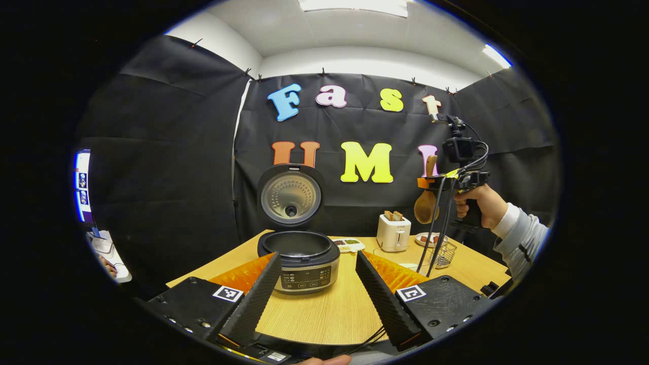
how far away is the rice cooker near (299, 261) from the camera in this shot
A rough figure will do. Depth: 34 cm.
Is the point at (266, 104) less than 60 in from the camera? Yes
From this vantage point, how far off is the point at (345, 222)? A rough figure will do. 97 cm or so.
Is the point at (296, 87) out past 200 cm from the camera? No
